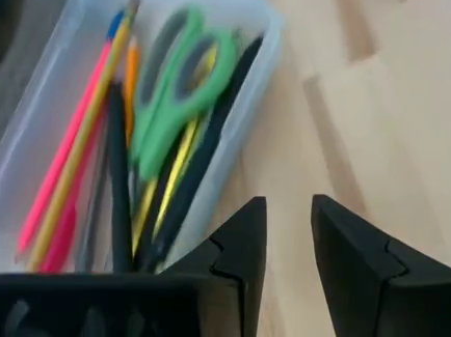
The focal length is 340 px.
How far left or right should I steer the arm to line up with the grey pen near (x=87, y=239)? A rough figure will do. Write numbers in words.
left by twelve centimetres
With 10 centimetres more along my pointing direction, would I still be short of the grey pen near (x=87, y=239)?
nope
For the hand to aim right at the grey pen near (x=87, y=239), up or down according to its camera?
down
